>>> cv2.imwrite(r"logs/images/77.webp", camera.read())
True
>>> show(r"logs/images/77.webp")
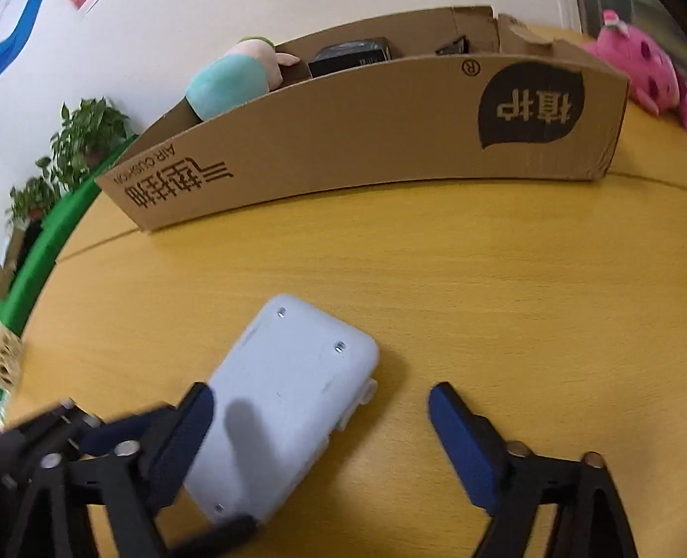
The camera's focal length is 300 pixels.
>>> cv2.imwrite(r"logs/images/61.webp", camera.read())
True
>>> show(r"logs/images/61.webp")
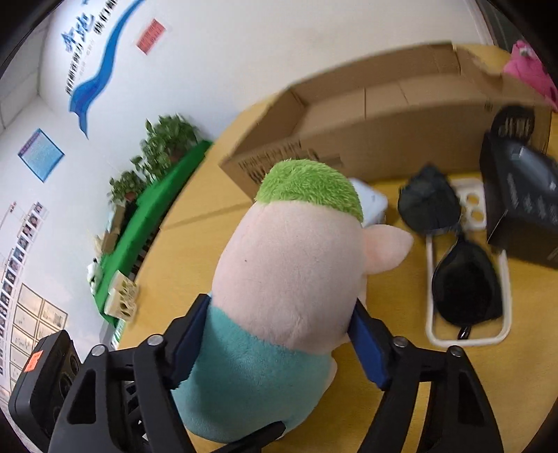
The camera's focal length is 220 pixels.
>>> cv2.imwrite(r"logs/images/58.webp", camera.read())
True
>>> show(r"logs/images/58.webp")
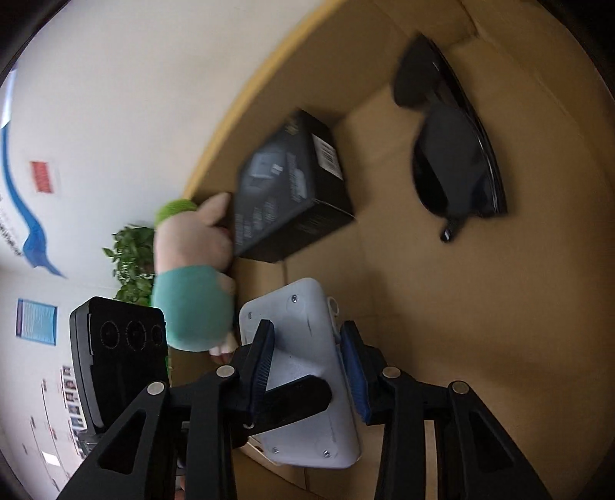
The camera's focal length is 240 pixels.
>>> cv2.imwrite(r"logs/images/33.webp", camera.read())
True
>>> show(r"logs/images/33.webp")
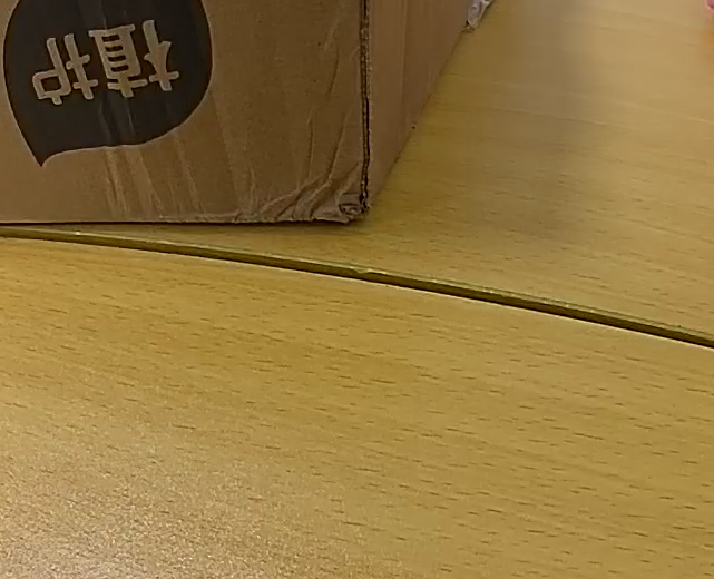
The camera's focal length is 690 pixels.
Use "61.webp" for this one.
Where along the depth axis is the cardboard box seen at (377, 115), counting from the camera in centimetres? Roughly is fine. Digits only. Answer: 15
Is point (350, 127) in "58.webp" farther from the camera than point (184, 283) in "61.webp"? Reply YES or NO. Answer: NO
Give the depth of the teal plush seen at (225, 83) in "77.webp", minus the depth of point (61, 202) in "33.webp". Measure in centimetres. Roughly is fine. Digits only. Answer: 9
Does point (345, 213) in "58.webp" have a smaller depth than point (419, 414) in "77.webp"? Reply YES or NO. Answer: NO
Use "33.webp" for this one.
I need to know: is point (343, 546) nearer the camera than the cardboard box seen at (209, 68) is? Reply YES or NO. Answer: YES
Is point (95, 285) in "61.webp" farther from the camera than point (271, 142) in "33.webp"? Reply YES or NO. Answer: YES
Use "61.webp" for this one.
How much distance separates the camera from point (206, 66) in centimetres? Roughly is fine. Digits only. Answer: 78
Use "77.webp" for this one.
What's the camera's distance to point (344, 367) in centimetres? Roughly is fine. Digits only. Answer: 11
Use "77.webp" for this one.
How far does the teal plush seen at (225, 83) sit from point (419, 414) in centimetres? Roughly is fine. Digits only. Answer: 39
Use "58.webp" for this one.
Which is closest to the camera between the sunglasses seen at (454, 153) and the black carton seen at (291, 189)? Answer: sunglasses
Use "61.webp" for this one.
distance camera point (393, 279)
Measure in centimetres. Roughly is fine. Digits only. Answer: 16
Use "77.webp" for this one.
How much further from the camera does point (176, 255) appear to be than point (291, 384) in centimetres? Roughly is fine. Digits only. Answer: 13
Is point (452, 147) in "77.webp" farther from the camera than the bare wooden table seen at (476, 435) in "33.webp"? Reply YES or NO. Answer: YES
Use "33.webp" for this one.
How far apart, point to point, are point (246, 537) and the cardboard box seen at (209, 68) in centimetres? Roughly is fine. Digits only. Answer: 11
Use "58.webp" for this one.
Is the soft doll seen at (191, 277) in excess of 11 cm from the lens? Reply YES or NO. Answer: YES
